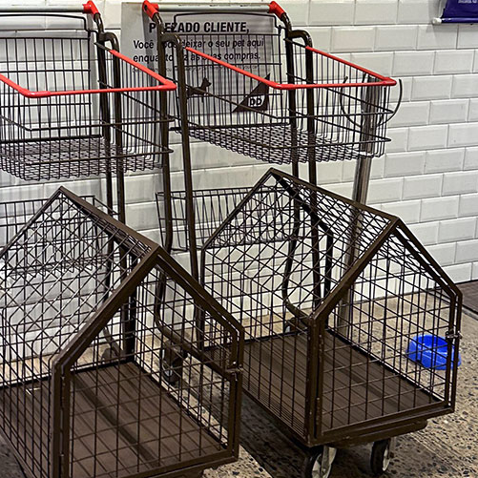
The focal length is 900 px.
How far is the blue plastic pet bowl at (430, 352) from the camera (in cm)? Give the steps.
Endpoints: (406, 352), (449, 352)
Physical size ≈ 14.9 cm
Size in the image = 449 - 406 = 43 px
Depth = focal length * physical size / size in the image = 900 * 14.9 / 43 = 311.9 cm
